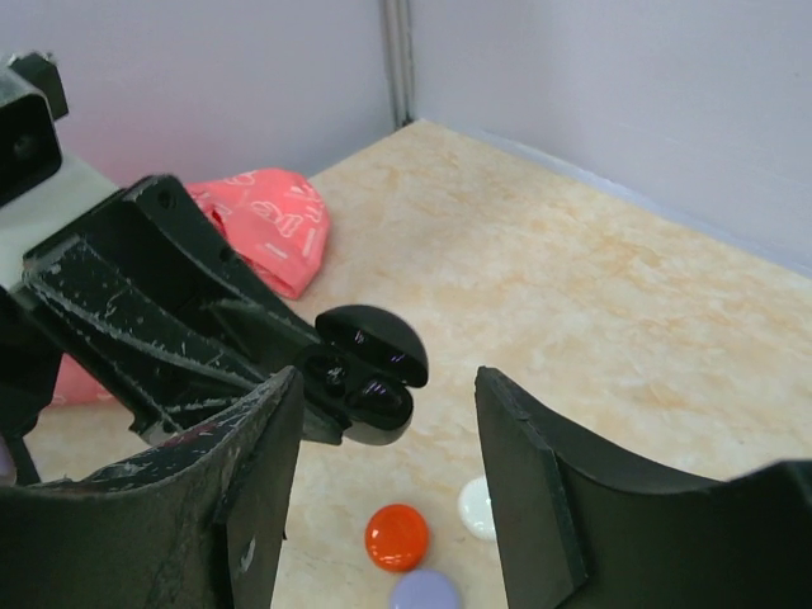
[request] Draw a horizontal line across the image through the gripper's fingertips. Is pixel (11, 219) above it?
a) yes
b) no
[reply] a) yes
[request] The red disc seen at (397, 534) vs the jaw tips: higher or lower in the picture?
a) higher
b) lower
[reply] b) lower
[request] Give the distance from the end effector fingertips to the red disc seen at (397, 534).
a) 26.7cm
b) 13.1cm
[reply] a) 26.7cm
